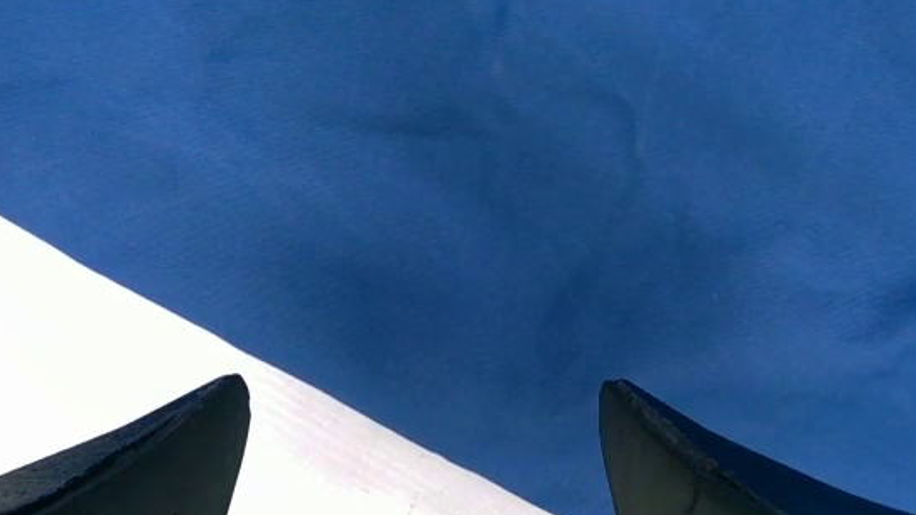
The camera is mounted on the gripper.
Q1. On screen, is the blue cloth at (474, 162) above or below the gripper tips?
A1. above

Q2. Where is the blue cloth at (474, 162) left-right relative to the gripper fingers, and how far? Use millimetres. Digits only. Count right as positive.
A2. +12

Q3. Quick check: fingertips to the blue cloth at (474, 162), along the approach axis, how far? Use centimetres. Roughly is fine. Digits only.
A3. 7

